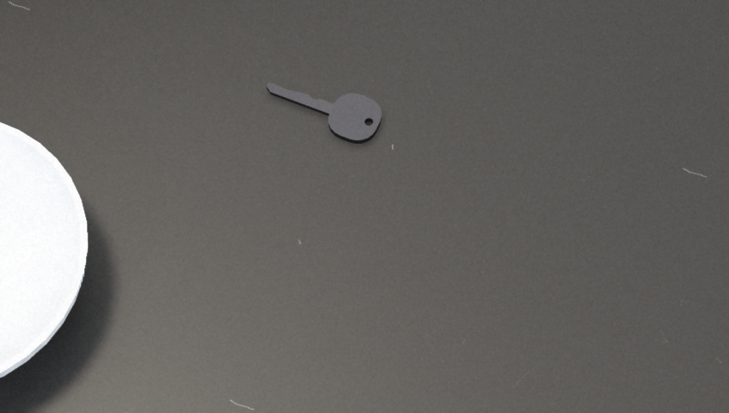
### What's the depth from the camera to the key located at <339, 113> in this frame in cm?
Roughly 100.1 centimeters from the viewpoint.

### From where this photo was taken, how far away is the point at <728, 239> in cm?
The depth is 97.2 centimeters.

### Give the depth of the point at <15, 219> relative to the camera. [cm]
Looks like 97.5 centimeters.

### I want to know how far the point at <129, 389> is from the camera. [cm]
Roughly 94.5 centimeters from the viewpoint.

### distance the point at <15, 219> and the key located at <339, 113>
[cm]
Estimated: 15.8 centimeters.

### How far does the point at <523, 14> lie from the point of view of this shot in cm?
Roughly 102.7 centimeters from the viewpoint.

